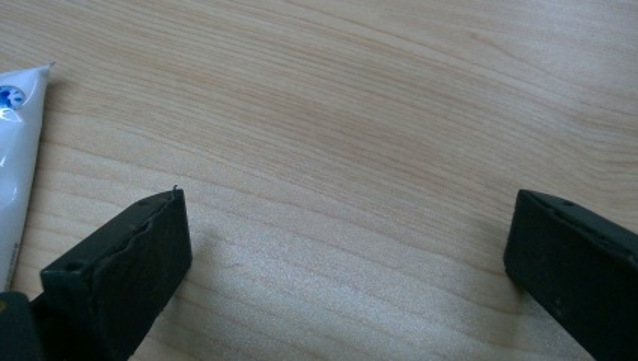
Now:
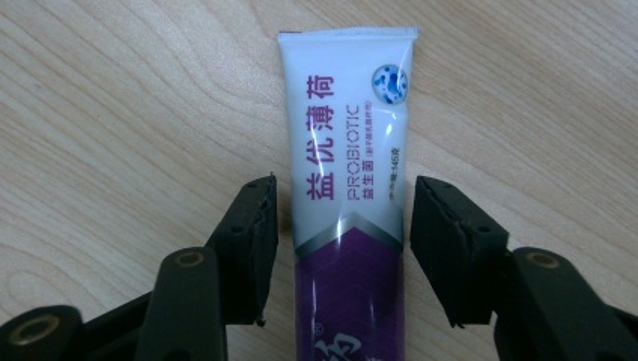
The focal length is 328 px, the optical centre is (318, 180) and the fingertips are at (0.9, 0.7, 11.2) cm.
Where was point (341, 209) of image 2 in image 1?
out of view
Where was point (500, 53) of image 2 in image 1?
[150, 72]
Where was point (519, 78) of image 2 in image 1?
[168, 85]
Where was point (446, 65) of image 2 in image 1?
[99, 89]
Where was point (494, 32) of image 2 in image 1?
[144, 60]
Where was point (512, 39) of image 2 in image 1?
[160, 61]
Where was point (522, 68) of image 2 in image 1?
[170, 78]
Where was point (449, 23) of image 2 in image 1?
[104, 61]
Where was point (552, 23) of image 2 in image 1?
[195, 45]
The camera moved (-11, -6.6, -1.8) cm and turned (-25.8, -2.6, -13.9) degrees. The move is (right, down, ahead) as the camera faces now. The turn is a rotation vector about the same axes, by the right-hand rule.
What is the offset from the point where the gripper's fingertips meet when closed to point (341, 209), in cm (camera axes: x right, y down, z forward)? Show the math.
Same point in image 1: out of view, so can't triangulate
Estimated depth ≈ 9.8 cm
Right of the camera = (x - centre x) × depth / focal length = (341 - 318) × 9.8 / 328 = 0.7 cm
Down from the camera = (y - centre y) × depth / focal length = (209 - 180) × 9.8 / 328 = 0.9 cm
From the fingertips = (right, down, depth) - fingertips = (0.7, 0.9, 9.8) - (0.9, 0.7, 11.2) = (-0.2, 0.2, -1.4) cm
Would closing now pinch that exact spot? yes
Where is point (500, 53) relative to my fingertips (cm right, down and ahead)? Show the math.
Same point in image 1: (150, 72)
Lens distortion: small
With the camera's turn undone = (150, 72) rotated by (25.8, 2.6, 13.9) degrees = (175, -185)
Shift in x = 175 - 500 = -325 px
Pixels from centre = 175 - 318 = -143 px
Depth = (focal length × move right - pixels from centre × move ahead) / shift = (328 × (-11) - (-143) × (-1.8)) / (-325) = (-3608 - 257.4) / (-325) = -3865.4 / (-325) = 11.9 cm
Right of the camera = (x - centre x) × depth / focal length = (500 - 318) × 11.9 / 328 = 6.6 cm
Down from the camera = (y - centre y) × depth / focal length = (53 - 180) × 11.9 / 328 = -4.6 cm
From the fingertips = (right, down, depth) - fingertips = (6.6, -4.6, 11.9) - (0.9, 0.7, 11.2) = (5.7, -5.3, 0.7) cm
Would closing now pinch that exact spot? no
